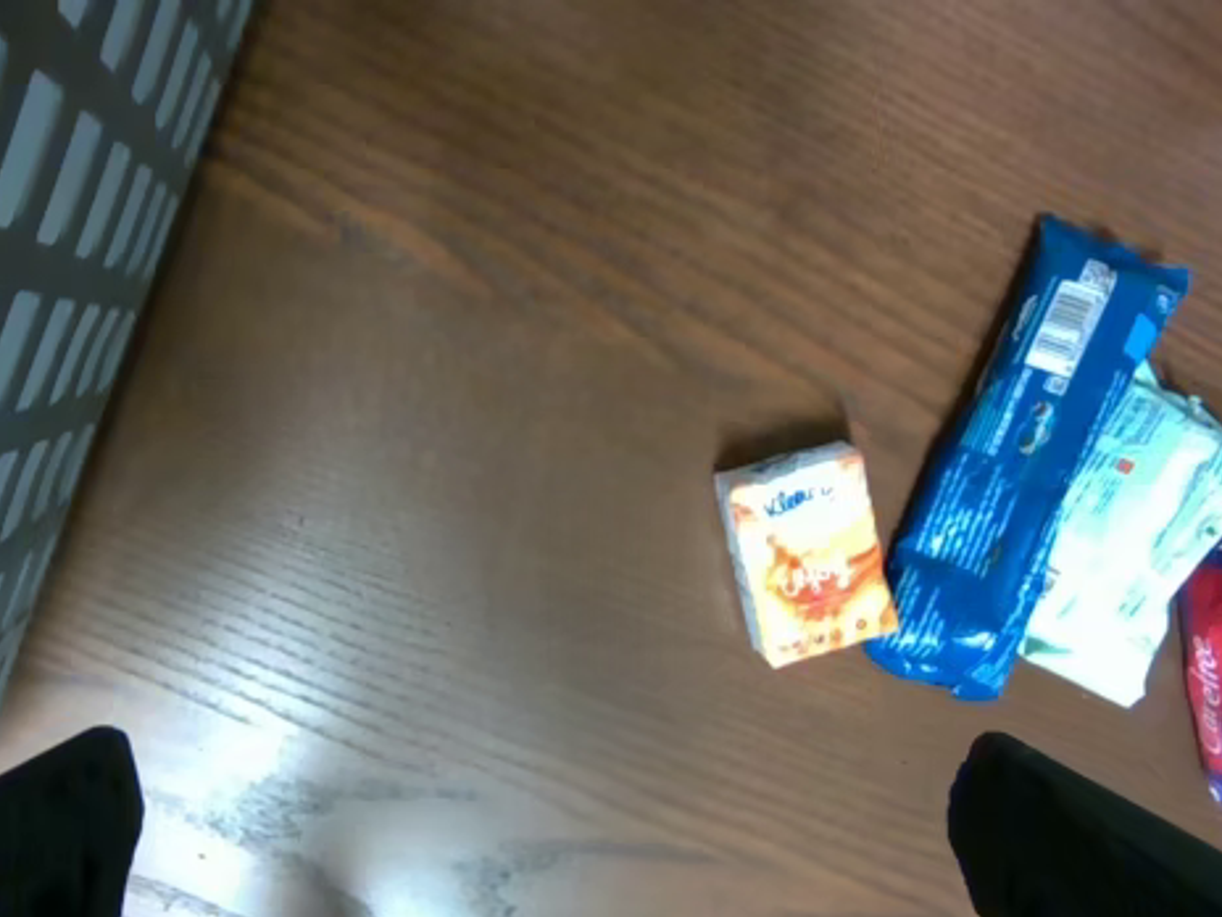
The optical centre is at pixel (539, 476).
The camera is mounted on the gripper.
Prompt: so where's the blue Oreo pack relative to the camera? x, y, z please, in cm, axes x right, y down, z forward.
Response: (16.6, 3.0, 33.0)

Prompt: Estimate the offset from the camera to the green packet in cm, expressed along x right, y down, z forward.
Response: (24.2, 0.1, 32.6)

